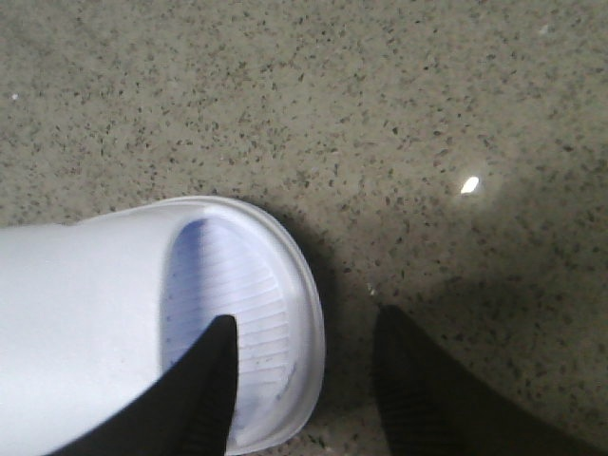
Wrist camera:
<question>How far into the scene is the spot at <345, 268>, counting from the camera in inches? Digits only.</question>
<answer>7.0</answer>
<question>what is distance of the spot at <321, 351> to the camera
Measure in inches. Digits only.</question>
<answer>5.8</answer>
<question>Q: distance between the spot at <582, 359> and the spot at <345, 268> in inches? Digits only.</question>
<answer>3.2</answer>
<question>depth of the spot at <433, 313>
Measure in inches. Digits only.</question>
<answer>6.4</answer>
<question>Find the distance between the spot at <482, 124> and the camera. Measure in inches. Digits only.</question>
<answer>7.0</answer>
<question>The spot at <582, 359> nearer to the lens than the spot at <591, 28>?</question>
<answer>yep</answer>
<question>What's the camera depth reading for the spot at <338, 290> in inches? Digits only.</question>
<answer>6.9</answer>
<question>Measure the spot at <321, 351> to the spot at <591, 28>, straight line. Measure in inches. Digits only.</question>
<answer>6.1</answer>
